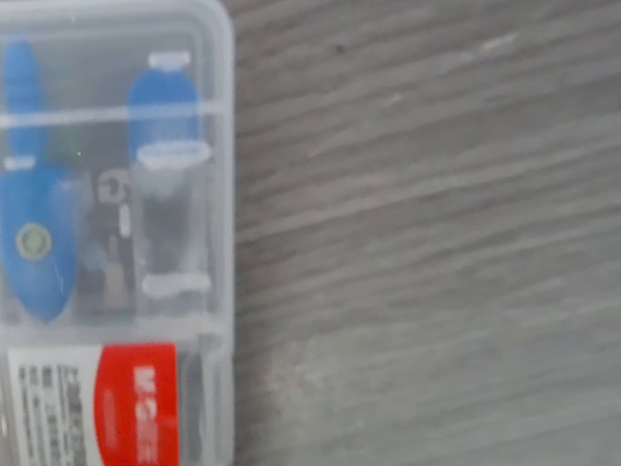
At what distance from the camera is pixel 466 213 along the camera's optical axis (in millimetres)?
103

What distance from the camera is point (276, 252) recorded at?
0.09 metres

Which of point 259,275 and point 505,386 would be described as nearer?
point 259,275

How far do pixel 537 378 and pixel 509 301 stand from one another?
0.02 m

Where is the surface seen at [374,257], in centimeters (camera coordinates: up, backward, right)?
(-0.4, -9.9, 1.0)

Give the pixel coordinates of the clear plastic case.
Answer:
(88, 184)

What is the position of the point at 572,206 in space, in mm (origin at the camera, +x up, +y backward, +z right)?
(4, -108, 42)

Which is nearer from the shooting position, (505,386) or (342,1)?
(342,1)

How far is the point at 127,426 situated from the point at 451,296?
6.3cm

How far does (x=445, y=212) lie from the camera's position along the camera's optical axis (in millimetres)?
101

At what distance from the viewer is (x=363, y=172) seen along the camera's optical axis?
95 mm

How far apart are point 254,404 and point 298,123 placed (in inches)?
1.97

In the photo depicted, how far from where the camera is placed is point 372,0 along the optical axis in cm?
8.9

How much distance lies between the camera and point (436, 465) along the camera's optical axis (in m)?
0.11

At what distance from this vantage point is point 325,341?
0.10m

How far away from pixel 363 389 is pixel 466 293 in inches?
0.97

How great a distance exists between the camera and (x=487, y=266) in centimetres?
10.6
